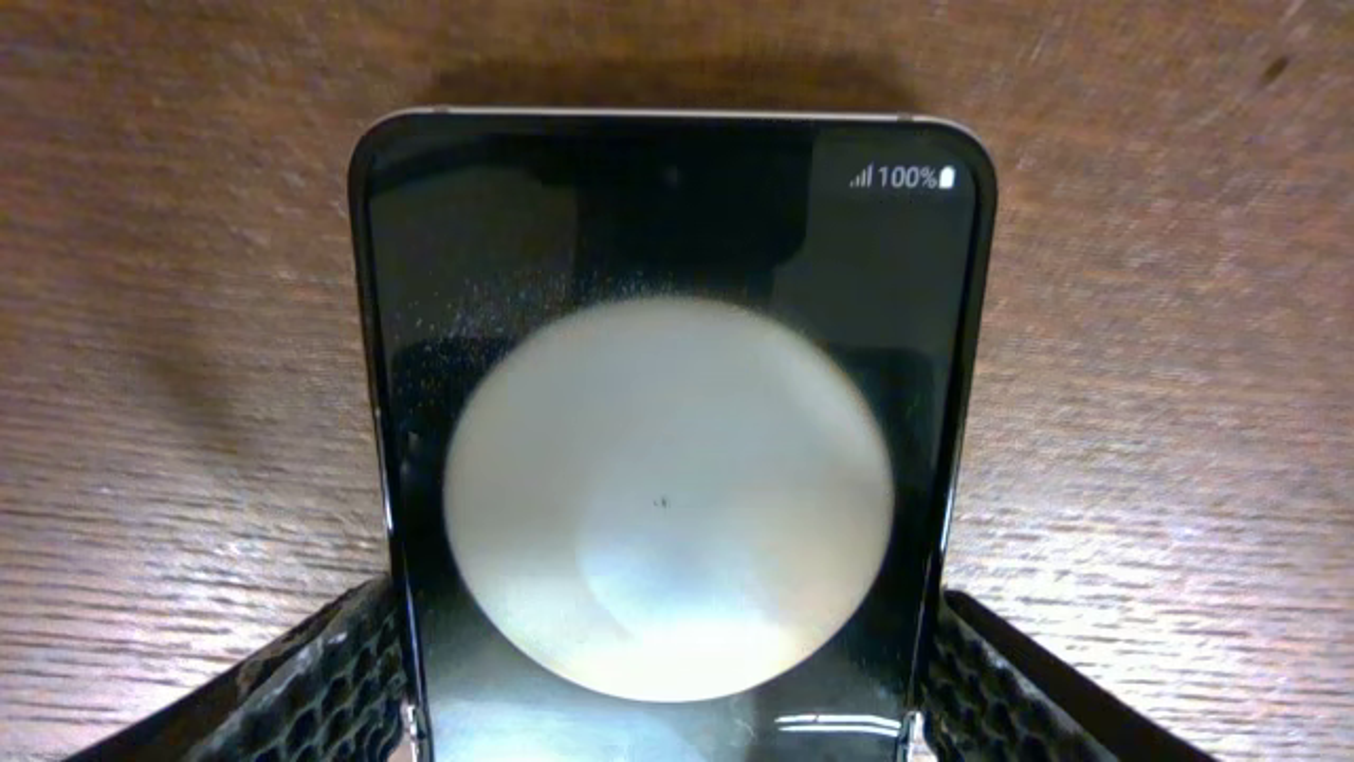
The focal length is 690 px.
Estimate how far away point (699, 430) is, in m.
0.077
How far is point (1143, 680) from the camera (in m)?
0.105
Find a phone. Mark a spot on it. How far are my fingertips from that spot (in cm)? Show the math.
Where the fingertips would meet: at (671, 625), depth ≈ 9.5 cm
Phone: at (542, 212), depth ≈ 7.2 cm
Forward = object depth − fingertip depth = 7.2 − 9.5 = -2.3 cm
Right of the fingertips ≈ -1.3 cm
Down from the fingertips ≈ -5.1 cm
Distance = √(forward² + right² + down²) = √((-2.3)² + (-1.3)² + (-5.1)²) = 5.7 cm
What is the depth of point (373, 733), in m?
0.084
